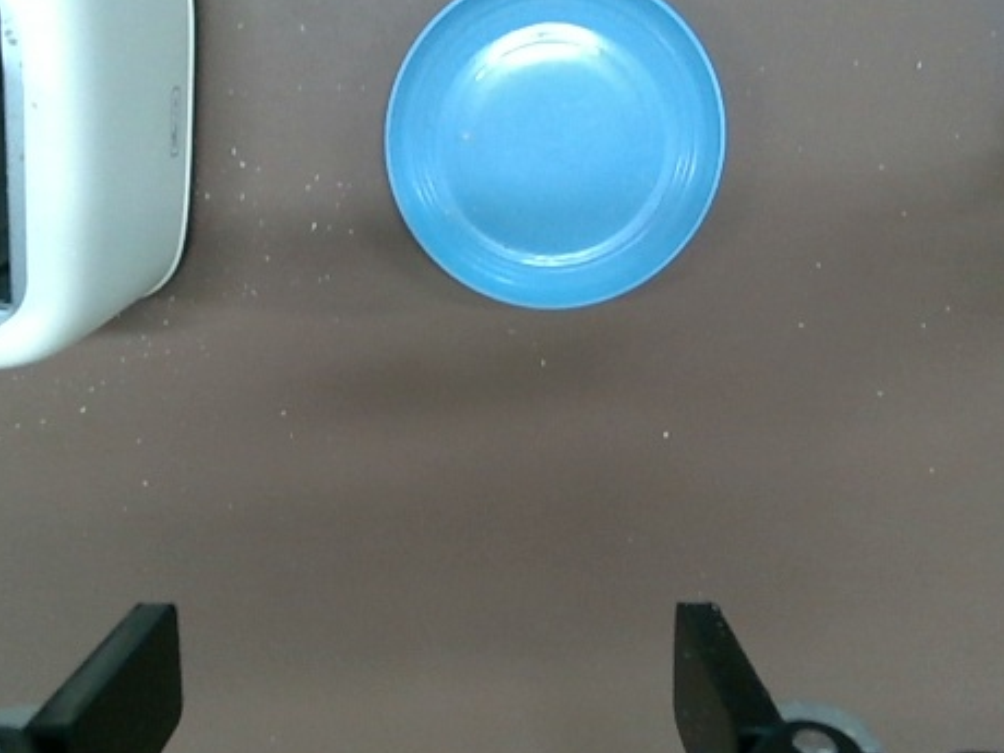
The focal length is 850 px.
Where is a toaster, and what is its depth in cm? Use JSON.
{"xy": [86, 97], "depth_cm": 35.6}
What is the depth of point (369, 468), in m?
0.573
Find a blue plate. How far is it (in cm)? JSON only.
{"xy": [555, 134], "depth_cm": 51.0}
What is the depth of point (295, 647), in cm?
61.0
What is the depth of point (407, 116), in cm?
49.5
